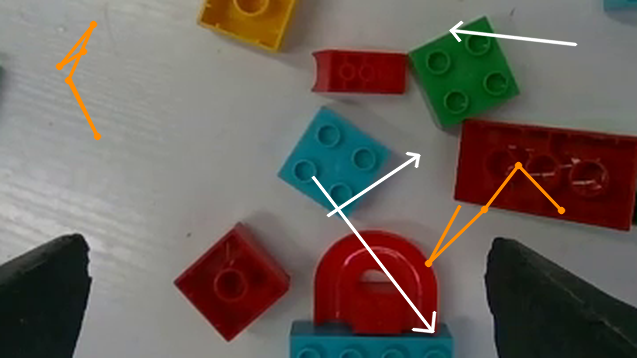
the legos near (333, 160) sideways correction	right 1.4 centimeters
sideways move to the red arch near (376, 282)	right 3.2 centimeters
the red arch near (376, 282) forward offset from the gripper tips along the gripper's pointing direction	6.1 centimeters
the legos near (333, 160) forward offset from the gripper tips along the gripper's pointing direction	8.8 centimeters
